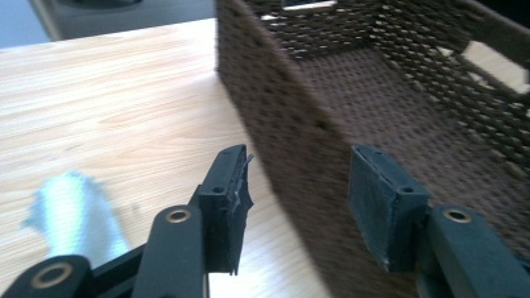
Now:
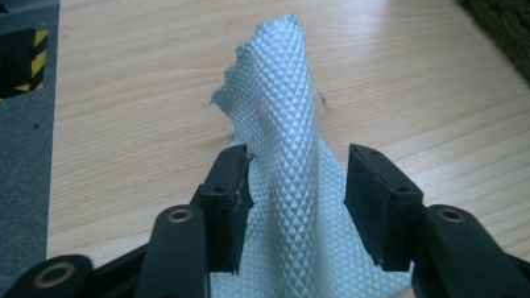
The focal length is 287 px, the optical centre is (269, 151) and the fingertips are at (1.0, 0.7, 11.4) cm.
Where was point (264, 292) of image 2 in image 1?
out of view
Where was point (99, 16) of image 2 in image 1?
out of view
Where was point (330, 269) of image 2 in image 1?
out of view
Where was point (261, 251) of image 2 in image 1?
out of view
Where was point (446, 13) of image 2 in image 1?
[237, 134]
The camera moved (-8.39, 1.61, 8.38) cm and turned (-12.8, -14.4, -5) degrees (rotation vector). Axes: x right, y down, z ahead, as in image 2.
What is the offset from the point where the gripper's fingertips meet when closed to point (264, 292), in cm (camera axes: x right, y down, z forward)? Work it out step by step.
Match in image 1: out of view, so can't triangulate
Estimated depth ≈ 12.6 cm
Right of the camera = (x − centre x) × depth ÷ focal length = (264 − 269) × 12.6 ÷ 287 = -0.2 cm
Down from the camera = (y − centre y) × depth ÷ focal length = (292 − 151) × 12.6 ÷ 287 = 6.2 cm
Offset = (right, down, depth) − fingertips = (-0.2, 6.2, 12.6) − (1.0, 0.7, 11.4) = (-1.2, 5.5, 1.2) cm
Is that point where the fingertips would close? no
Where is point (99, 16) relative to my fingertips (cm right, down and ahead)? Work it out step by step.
Match in image 1: out of view, so can't triangulate
Estimated depth ≈ 23.2 cm
Right of the camera ≈ -13.9 cm
Down from the camera ≈ -11.1 cm
Offset = (right, down, depth) − fingertips = (-13.9, -11.1, 23.2) − (1.0, 0.7, 11.4) = (-14.9, -11.8, 11.8) cm
Is that point where the fingertips would close? no
